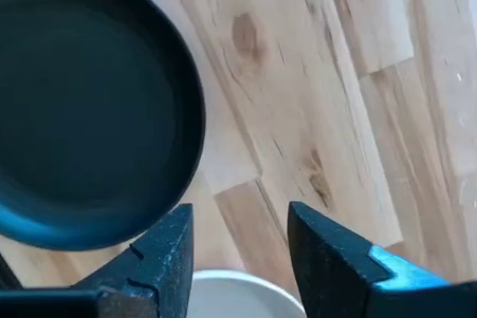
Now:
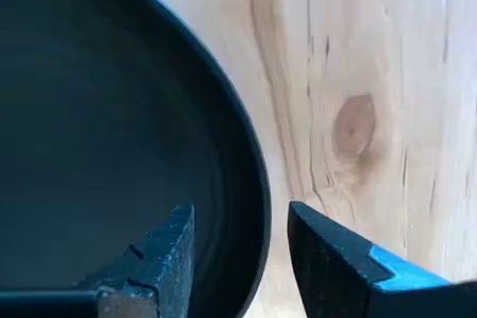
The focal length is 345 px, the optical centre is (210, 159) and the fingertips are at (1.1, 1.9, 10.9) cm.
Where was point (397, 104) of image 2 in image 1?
[263, 16]
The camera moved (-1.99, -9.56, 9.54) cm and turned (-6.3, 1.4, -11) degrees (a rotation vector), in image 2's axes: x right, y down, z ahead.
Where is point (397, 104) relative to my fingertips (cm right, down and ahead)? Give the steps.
In image 1: (263, 16)
Lens distortion: small
With the camera's turn undone = (263, 16) rotated by (6.3, -1.4, 11) degrees = (288, -17)
Parallax in y = -17 - 104 = -121 px
Pixels from centre = -17 - 159 = -176 px
Depth = (focal length * move down - pixels from centre * move ahead) / parallax = (345 * (-9.56) - (-176) * 9.54) / (-121) = (-3298.2 - (-1679.04)) / (-121) = -1619.16 / (-121) = 13.4 cm
Right of the camera = (x - centre x) * depth / focal length = (397 - 210) * 13.4 / 345 = 7.3 cm
Down from the camera = (y - centre y) * depth / focal length = (104 - 159) * 13.4 / 345 = -2.1 cm
From the fingertips = (right, down, depth) - fingertips = (7.3, -2.1, 13.4) - (1.1, 1.9, 10.9) = (6.2, -4.0, 2.5) cm
Would closing now pinch that exact spot? no
